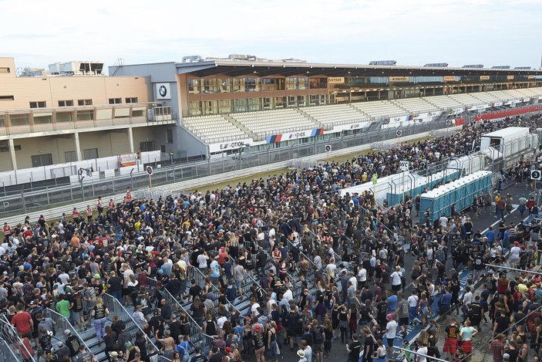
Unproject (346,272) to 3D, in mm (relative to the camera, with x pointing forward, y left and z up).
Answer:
(15001, -2306, -2801)

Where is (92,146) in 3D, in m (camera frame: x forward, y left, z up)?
(42.83, 15.24, 2.94)

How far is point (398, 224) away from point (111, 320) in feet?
44.2

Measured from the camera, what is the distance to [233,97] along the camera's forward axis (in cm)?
5175

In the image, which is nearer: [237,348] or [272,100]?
[237,348]

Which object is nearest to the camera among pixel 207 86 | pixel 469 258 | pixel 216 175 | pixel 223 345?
pixel 223 345

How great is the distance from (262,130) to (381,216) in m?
28.0

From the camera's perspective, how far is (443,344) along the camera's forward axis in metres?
12.3

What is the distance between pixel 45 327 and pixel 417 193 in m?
20.3

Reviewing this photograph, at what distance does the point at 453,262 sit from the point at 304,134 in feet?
108

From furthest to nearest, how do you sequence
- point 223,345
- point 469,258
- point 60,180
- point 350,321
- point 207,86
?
point 207,86 → point 60,180 → point 469,258 → point 350,321 → point 223,345

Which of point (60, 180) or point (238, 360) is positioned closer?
point (238, 360)

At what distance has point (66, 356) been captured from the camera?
10.0 metres

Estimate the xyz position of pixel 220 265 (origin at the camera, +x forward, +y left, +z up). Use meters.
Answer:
(15.93, 1.64, -2.73)

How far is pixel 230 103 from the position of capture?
51197 millimetres

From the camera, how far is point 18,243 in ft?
63.3

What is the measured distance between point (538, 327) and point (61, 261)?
13.6 meters

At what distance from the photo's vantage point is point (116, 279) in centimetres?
1386

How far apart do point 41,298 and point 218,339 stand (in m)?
5.07

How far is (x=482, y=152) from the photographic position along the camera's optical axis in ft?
115

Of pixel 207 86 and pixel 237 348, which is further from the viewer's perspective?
pixel 207 86

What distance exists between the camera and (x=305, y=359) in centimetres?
1044

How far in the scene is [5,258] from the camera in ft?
56.1
